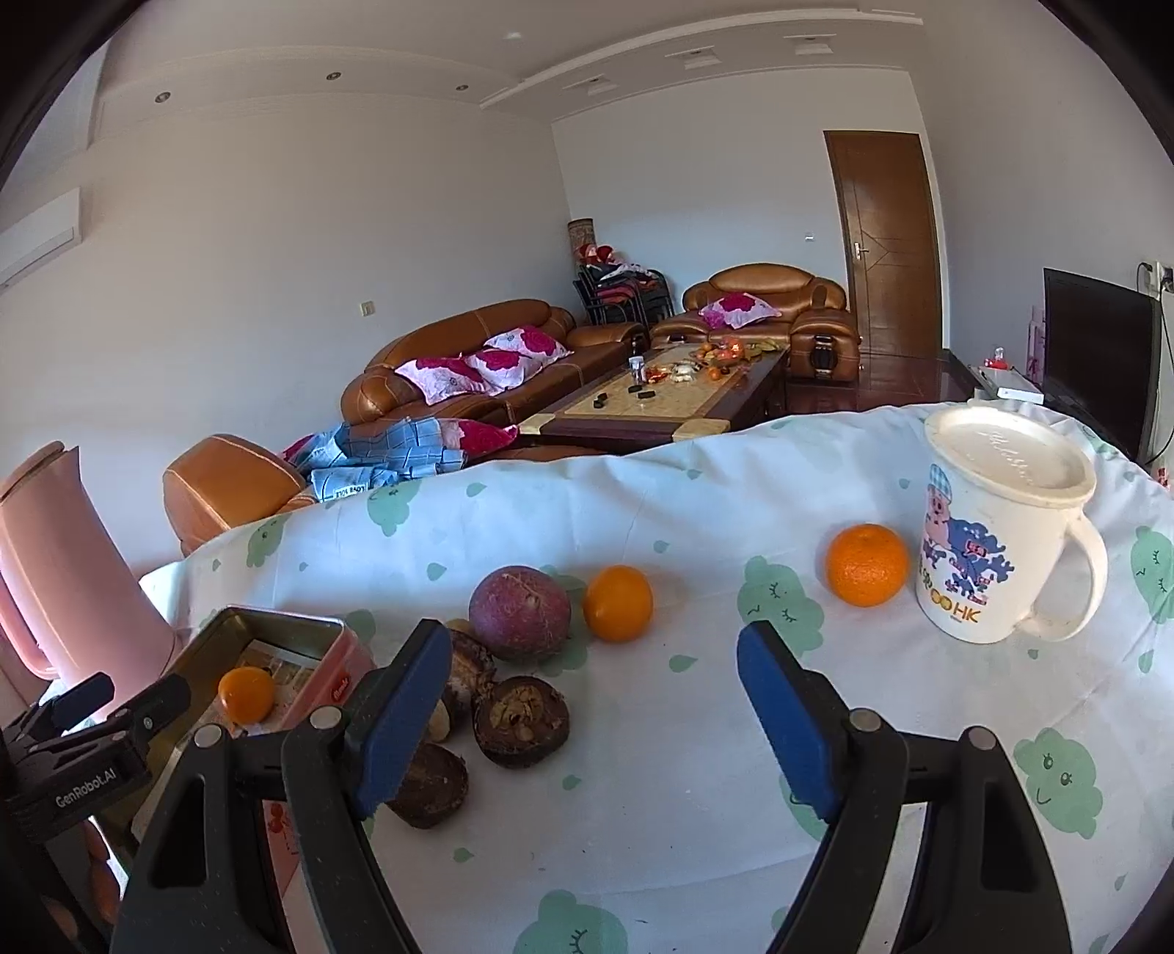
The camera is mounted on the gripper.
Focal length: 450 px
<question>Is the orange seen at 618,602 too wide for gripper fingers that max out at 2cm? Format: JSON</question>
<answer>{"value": true}</answer>
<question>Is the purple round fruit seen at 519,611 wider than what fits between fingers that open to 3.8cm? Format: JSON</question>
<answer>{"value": true}</answer>
